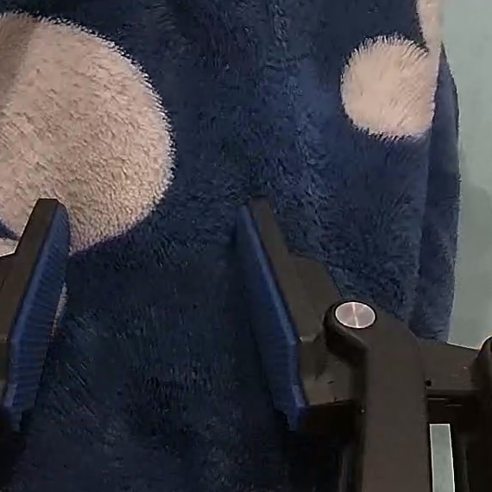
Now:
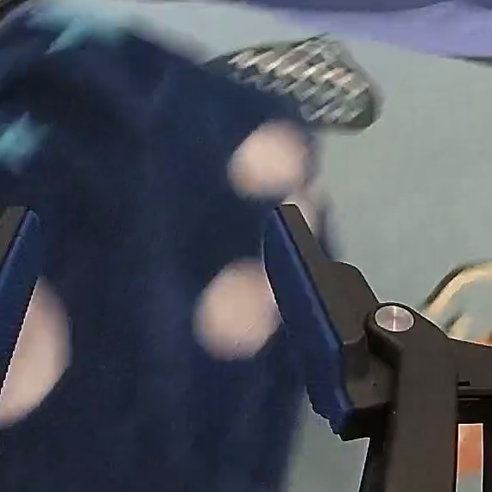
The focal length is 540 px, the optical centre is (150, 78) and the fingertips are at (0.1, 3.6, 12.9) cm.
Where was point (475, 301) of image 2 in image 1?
out of view
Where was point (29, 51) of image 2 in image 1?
out of view
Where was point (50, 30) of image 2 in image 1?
out of view
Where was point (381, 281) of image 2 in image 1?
[489, 120]
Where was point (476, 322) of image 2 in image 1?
out of view
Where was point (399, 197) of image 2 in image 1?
out of view
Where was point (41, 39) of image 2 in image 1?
out of view
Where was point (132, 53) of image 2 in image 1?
out of view
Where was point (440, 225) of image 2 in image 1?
out of view
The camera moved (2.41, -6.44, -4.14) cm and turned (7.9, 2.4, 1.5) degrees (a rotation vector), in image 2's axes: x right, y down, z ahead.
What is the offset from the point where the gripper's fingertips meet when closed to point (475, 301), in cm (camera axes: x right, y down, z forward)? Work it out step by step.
In image 1: out of view, so can't triangulate
Estimated depth ≈ 23.7 cm
Right of the camera ≈ 17.8 cm
Down from the camera ≈ 12.2 cm
From the fingertips = (right, down, depth) − fingertips = (17.8, 12.2, 23.7) − (0.1, 3.6, 12.9) = (17.7, 8.6, 10.8) cm
Would closing now pinch that exact spot? no
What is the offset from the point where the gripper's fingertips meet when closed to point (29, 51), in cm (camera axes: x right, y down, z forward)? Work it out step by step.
In image 1: out of view, so can't triangulate
Estimated depth ≈ 25.8 cm
Right of the camera = (x − centre x) × depth ÷ focal length = (29 − 150) × 25.8 ÷ 540 = -5.8 cm
Down from the camera = (y − centre y) × depth ÷ focal length = (51 − 78) × 25.8 ÷ 540 = -1.3 cm
From the fingertips = (right, down, depth) − fingertips = (-5.8, -1.3, 25.8) − (0.1, 3.6, 12.9) = (-5.9, -4.9, 12.9) cm
Would closing now pinch that exact spot? no
